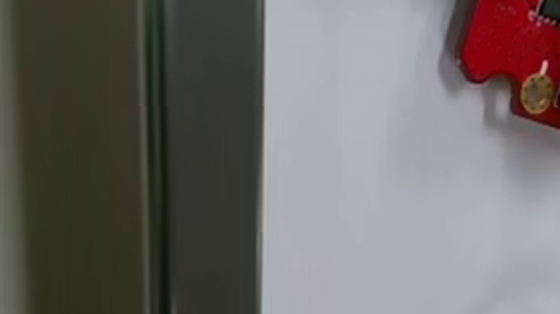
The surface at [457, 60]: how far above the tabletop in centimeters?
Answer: 0.0 cm
